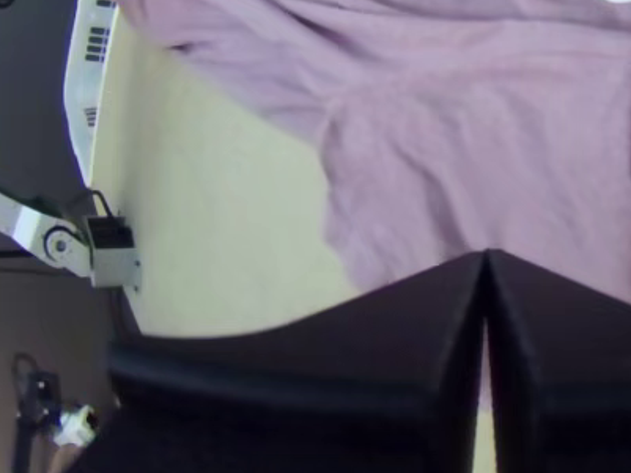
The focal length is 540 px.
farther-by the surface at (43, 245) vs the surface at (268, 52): 246mm
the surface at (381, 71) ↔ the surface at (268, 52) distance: 129mm
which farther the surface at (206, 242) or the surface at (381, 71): the surface at (206, 242)
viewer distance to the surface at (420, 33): 207mm
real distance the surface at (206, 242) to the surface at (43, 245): 270mm
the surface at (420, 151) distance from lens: 215mm
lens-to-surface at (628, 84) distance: 132mm
